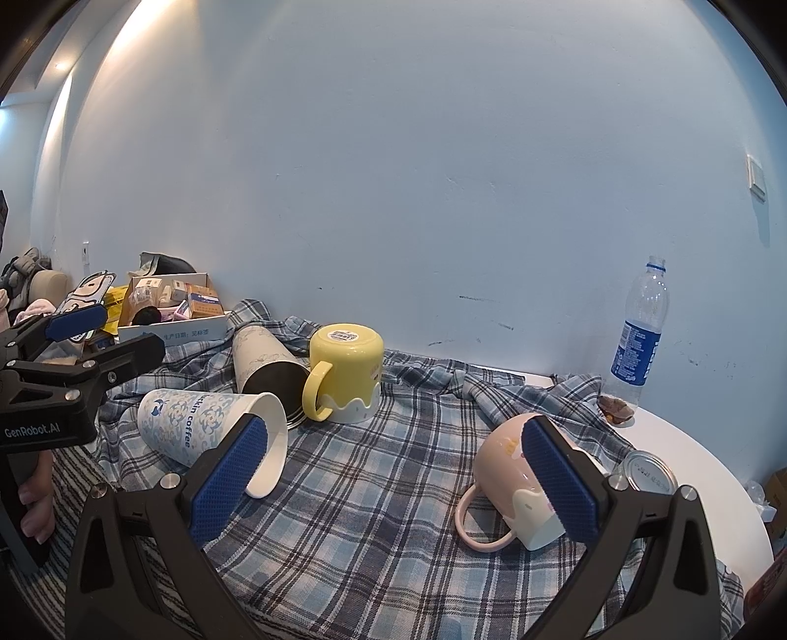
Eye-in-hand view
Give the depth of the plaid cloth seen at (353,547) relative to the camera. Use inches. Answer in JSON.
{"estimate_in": 6.9}
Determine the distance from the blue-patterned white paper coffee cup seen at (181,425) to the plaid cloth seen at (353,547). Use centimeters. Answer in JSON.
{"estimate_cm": 16.0}
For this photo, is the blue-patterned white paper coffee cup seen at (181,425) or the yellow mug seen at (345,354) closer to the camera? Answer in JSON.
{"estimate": "blue-patterned white paper coffee cup"}
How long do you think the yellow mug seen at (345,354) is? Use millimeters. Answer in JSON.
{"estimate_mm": 111}
